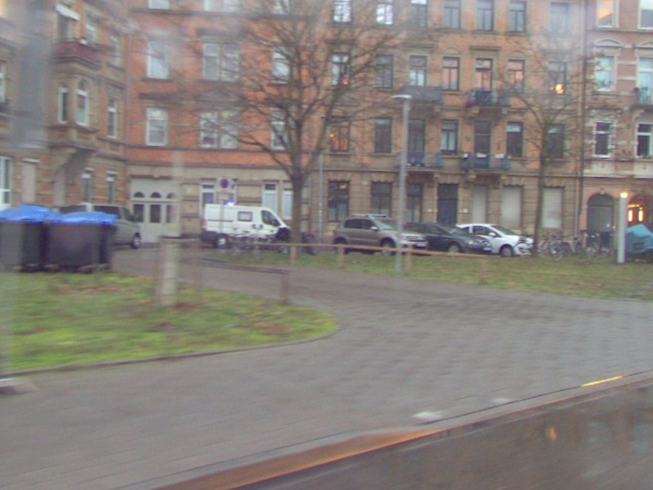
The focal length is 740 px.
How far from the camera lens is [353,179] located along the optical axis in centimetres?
4258

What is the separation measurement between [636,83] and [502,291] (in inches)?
1385

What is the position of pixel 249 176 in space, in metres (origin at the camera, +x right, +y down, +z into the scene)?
(-4.42, -3.70, 41.23)

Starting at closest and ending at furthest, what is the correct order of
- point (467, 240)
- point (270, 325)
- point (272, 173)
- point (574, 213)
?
point (270, 325)
point (467, 240)
point (272, 173)
point (574, 213)

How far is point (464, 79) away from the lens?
4396 centimetres

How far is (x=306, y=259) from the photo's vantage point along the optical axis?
2498 centimetres

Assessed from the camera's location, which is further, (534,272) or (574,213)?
(574,213)

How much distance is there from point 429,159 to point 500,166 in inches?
154

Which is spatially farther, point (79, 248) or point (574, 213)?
point (574, 213)

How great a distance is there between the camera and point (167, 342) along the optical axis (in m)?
8.50

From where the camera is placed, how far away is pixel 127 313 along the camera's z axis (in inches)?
401

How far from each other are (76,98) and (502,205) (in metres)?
24.9

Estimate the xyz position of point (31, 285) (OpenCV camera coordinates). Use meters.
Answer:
(-5.63, 0.76, 13.47)

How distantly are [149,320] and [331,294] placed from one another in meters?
5.44

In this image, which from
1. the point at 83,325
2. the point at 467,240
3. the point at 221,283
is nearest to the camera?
the point at 83,325

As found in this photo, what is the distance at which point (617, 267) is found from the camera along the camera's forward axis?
25.9 metres

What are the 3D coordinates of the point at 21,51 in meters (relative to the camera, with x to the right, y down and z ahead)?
(-2.59, -1.59, 5.94)

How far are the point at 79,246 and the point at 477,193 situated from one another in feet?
102

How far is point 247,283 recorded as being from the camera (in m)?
16.2

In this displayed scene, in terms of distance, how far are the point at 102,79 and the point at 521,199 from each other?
81.2 feet

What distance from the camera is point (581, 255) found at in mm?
30921

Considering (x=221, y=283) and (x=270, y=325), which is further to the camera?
(x=221, y=283)

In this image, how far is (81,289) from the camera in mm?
13024
